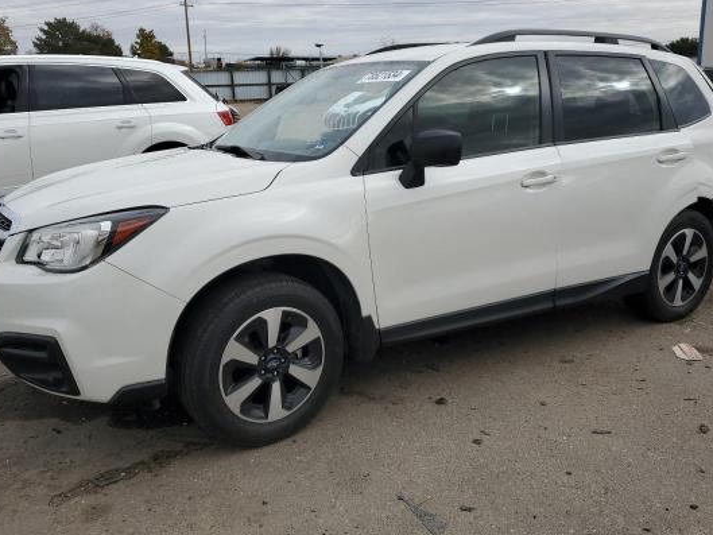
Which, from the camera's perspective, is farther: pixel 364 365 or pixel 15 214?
pixel 364 365

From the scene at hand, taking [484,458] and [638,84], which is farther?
[638,84]

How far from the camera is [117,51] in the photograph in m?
78.4

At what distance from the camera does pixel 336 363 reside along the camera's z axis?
325 cm

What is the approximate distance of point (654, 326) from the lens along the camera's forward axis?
452 cm

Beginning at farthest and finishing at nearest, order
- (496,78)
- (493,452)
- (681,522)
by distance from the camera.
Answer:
(496,78) > (493,452) > (681,522)

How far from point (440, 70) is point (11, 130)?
5.06 meters

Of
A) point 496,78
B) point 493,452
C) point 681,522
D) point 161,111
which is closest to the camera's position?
point 681,522

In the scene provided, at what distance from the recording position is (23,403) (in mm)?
3667

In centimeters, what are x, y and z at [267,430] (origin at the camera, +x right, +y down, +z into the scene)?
(-39, 72, 313)

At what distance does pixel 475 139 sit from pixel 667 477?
1.81 metres

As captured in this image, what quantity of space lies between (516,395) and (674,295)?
1.53 m

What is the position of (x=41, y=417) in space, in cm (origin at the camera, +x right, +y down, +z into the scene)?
(-157, 74, 353)

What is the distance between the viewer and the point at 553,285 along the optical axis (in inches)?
152

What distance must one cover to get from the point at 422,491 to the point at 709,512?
1096 mm

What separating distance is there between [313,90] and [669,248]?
2.39m

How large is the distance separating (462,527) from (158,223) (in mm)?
1669

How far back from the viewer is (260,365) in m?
3.05

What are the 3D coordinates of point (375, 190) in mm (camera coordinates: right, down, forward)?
(88, -357, 3235)

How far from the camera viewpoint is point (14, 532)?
2645 mm

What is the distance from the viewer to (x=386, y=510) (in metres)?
2.74

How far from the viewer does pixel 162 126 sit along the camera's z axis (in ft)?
24.5

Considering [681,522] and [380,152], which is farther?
[380,152]
